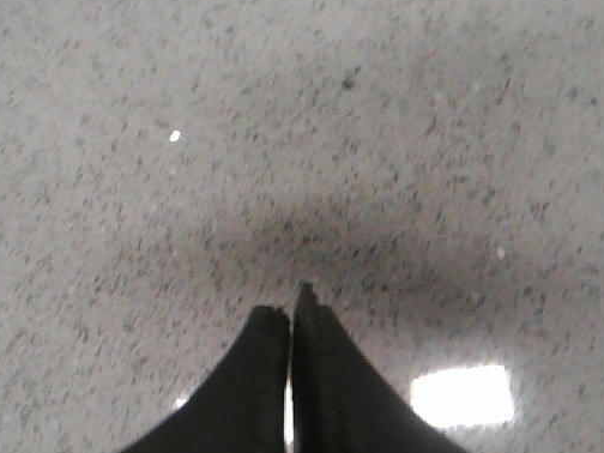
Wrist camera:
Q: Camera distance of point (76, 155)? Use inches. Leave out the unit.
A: 10.2
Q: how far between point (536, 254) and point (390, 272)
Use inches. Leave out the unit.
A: 2.2
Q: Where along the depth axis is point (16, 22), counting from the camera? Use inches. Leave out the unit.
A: 10.6
